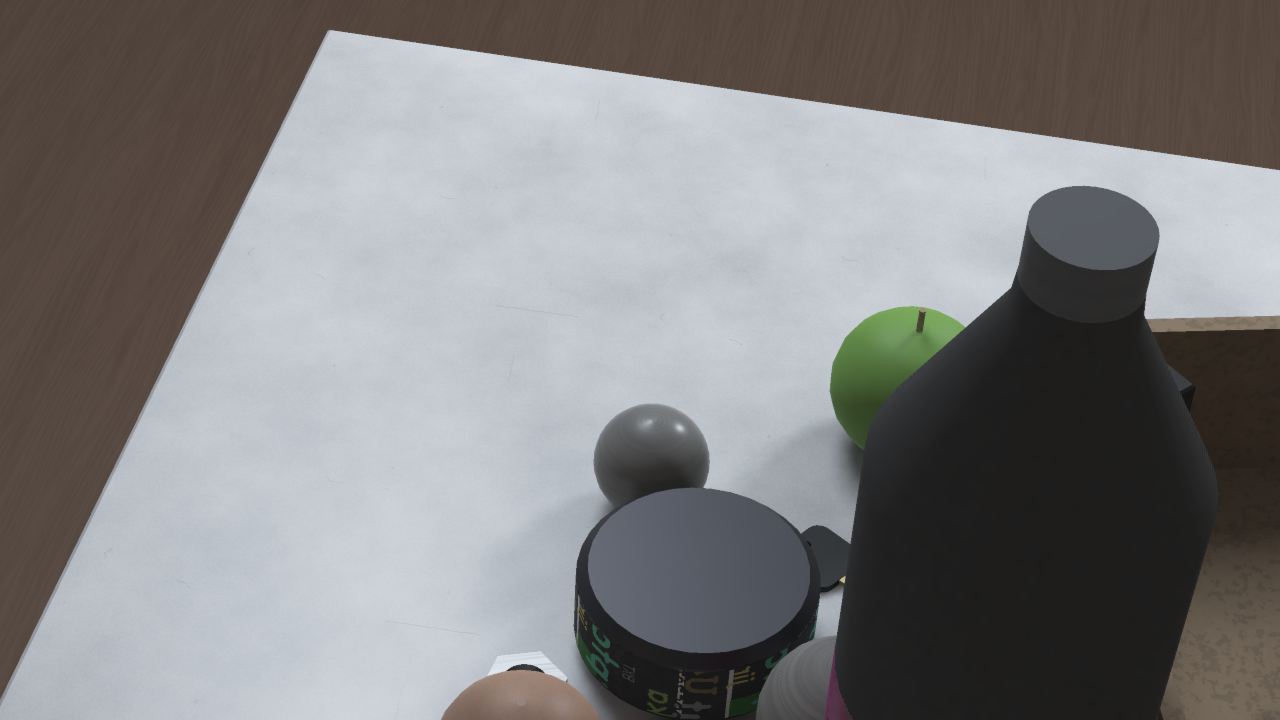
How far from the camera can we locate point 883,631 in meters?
0.622

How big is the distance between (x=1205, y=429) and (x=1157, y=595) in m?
0.350

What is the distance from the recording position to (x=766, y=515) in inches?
34.40

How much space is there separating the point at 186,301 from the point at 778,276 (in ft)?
3.179

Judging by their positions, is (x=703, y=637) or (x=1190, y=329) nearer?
(x=703, y=637)

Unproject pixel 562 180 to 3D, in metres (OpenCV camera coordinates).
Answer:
(-0.033, -0.077, 1.063)

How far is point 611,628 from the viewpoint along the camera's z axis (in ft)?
2.739

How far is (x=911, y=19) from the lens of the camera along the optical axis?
2222 millimetres

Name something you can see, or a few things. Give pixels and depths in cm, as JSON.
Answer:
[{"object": "ball", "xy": [649, 453], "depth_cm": 88.9}]

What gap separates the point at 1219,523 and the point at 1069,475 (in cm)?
37.0

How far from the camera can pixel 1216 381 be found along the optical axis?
0.914 m

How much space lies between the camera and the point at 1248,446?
0.940 m

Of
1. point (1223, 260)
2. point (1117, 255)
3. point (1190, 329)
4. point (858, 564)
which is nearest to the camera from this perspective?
point (1117, 255)

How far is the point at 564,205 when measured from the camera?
1.051m

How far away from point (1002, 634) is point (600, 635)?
0.265 metres

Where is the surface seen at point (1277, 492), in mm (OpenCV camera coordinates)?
(242, 50, 939)

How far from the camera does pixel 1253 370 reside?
91.2 cm

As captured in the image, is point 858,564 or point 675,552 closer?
point 858,564
